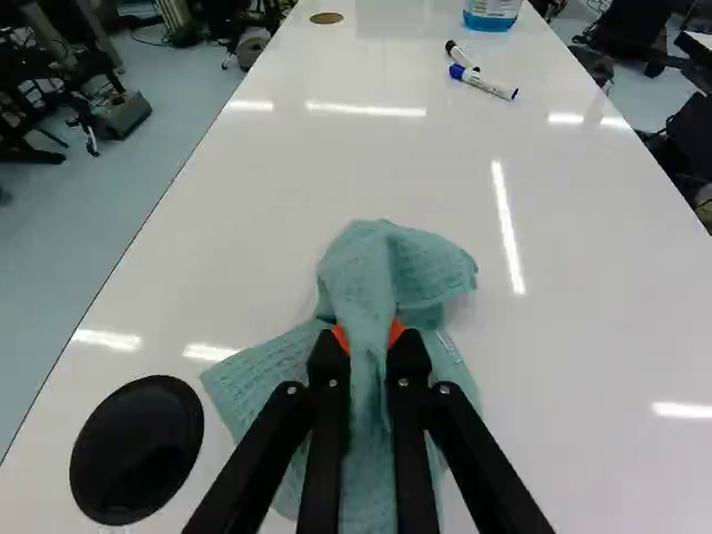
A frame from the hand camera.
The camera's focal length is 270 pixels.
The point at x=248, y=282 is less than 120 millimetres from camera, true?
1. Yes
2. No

2

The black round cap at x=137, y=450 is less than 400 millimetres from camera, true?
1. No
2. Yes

2

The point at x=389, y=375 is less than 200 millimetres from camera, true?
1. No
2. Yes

2

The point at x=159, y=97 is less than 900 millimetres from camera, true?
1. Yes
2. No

2

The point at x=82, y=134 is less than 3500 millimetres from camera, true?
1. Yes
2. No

1

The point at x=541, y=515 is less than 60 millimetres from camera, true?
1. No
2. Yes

1

